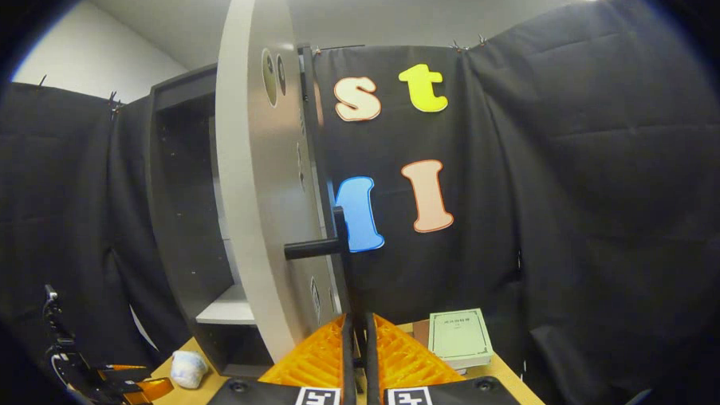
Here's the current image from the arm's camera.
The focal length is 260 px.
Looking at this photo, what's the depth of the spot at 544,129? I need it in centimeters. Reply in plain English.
The z-distance from the camera to the spot at 544,129 is 70.8 centimeters.

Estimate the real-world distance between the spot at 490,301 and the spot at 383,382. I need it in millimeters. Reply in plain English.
Between the spot at 490,301 and the spot at 383,382, the distance is 1058 millimeters.

